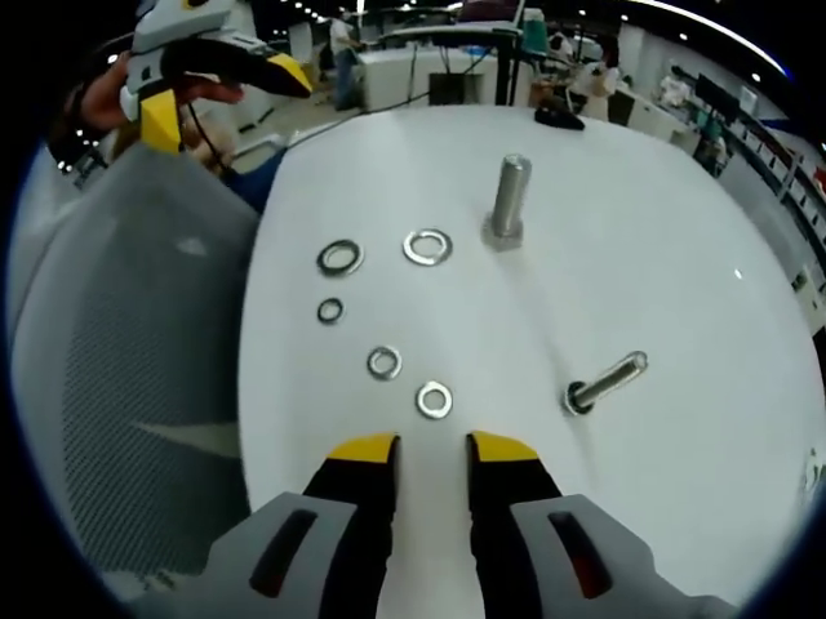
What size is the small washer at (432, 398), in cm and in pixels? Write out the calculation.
True span: about 1.9 cm
Edges: (421, 387), (447, 414)
Span in pixels = sqrt((447 - 421)^2 + (414 - 387)^2) = 37 px
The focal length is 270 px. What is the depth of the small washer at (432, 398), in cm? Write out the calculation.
Distance from the camera = focal length * true span / span in pixels = 270 * 1.9 / 37 = 13.9 cm
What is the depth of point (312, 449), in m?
0.122
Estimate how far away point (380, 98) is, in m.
1.602
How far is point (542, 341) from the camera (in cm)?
15.1
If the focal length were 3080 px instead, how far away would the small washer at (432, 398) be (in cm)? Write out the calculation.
Distance from the camera = focal length * true span / span in pixels = 3080 * 1.9 / 37 = 158.2 cm
